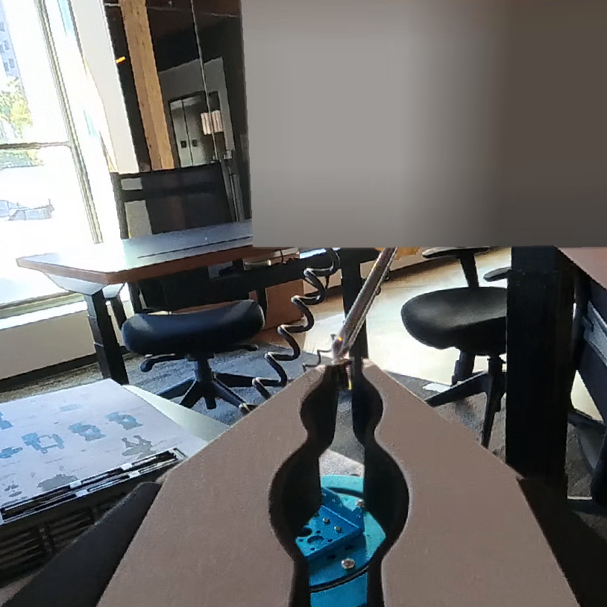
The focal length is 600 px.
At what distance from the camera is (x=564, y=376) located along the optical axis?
755 millimetres

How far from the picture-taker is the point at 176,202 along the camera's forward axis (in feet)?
8.610

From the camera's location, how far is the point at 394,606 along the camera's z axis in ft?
0.223

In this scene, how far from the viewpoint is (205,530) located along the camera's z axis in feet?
0.272

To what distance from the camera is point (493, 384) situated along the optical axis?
2.003 metres
